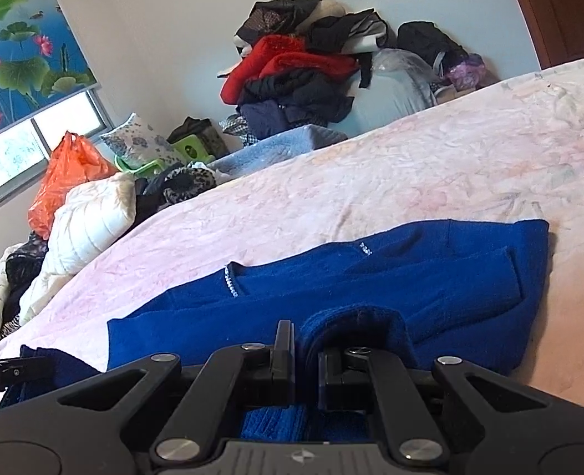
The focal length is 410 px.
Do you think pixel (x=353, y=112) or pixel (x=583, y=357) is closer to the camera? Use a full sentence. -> In this photo, of pixel (x=353, y=112) and pixel (x=583, y=357), the one closer to the camera is pixel (x=583, y=357).
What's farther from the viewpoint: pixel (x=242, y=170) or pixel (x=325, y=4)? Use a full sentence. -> Of the pair pixel (x=242, y=170) and pixel (x=325, y=4), the one farther out is pixel (x=325, y=4).
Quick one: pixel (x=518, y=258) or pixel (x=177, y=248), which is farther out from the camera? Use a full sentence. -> Of pixel (x=177, y=248) and pixel (x=518, y=258), the more distant from the viewpoint is pixel (x=177, y=248).
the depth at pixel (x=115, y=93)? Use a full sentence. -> From the viewpoint of this photo, pixel (x=115, y=93) is 2746 millimeters away.
